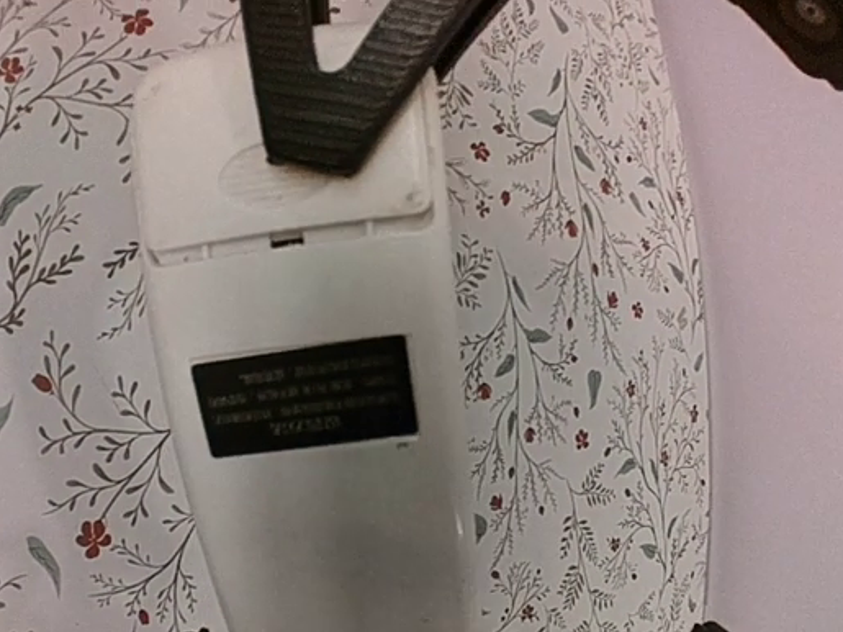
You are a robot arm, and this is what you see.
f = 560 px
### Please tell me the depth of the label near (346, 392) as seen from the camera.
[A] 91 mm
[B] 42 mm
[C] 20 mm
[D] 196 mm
[A]

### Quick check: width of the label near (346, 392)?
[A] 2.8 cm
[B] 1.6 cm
[B]

